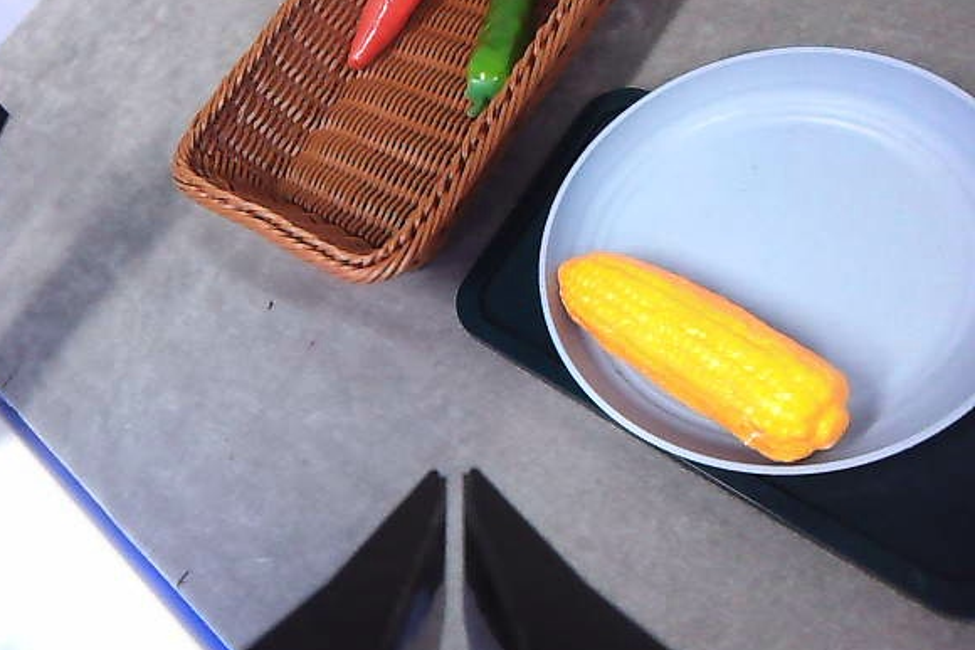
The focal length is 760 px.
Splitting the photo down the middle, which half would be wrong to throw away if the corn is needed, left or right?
Right.
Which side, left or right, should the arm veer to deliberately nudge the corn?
Right.
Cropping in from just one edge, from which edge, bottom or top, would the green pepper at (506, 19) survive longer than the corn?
Bottom.
